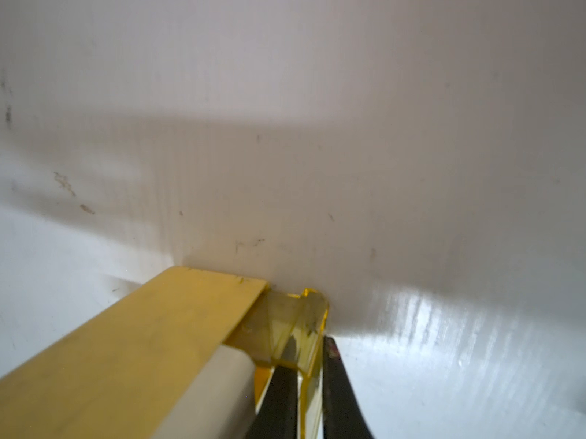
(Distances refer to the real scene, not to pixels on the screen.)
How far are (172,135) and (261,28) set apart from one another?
0.046 m

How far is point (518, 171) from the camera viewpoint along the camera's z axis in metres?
0.065

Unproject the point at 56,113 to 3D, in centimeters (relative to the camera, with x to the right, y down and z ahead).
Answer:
(-9.4, -3.9, 10.3)

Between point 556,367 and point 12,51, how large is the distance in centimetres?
22.3

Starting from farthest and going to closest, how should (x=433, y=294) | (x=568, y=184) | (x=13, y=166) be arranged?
(x=13, y=166) > (x=433, y=294) > (x=568, y=184)

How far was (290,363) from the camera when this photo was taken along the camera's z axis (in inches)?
3.11

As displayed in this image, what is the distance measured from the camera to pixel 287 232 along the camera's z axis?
91 millimetres

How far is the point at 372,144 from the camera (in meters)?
0.073

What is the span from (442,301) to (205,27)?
0.113m

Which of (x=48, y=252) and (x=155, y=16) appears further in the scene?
(x=48, y=252)

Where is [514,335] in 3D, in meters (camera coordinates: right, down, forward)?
(0.074, 0.036, 0.078)

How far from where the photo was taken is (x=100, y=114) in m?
0.096

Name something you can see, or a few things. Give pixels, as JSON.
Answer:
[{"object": "sharpener", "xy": [122, 361]}, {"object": "clear yellow tray", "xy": [296, 326]}]

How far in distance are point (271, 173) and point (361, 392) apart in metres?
0.093

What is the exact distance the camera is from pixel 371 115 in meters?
0.071

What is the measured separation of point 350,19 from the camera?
0.214ft

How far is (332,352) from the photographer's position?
0.085 meters

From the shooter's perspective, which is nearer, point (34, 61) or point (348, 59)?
point (348, 59)
